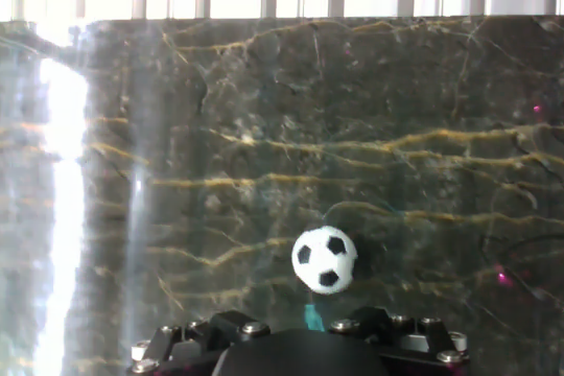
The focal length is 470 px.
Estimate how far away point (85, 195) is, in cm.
29.3
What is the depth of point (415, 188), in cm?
27.1
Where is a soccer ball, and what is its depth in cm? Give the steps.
Position in the image: (323, 250)
Edge pixels: (316, 228), (334, 293)
Span in the image = √((334 - 316)² + (293 - 228)²) = 67 px
Real span ≈ 3.5 cm
Distance = focal length · real span / span in the image = 470 · 3.5 / 67 = 24.6 cm
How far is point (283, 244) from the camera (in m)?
0.280
